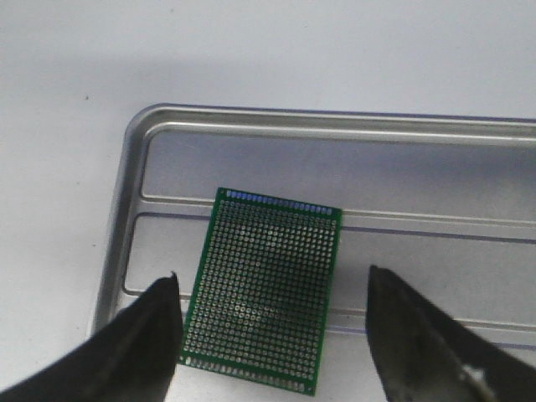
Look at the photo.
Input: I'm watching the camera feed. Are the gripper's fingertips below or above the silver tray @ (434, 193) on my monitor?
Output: In the picture, the gripper's fingertips are below the silver tray @ (434, 193).
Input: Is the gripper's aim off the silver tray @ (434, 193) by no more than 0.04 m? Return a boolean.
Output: false
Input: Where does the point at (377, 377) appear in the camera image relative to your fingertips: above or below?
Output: In the camera image, the point at (377, 377) is below the fingertips.
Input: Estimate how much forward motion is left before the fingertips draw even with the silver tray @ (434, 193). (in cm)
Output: Around 8.4 cm to go.
